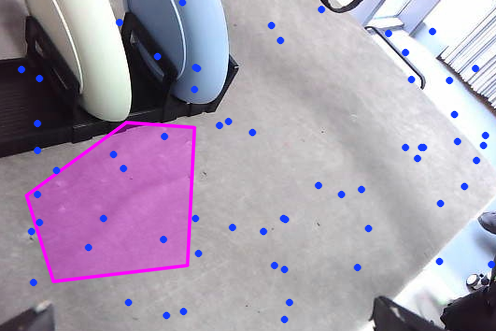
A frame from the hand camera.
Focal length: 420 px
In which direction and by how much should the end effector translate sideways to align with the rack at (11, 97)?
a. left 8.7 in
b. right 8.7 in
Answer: a.
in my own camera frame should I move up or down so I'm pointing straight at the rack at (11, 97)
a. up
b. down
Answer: a.
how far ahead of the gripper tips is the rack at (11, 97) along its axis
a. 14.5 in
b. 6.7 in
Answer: a.
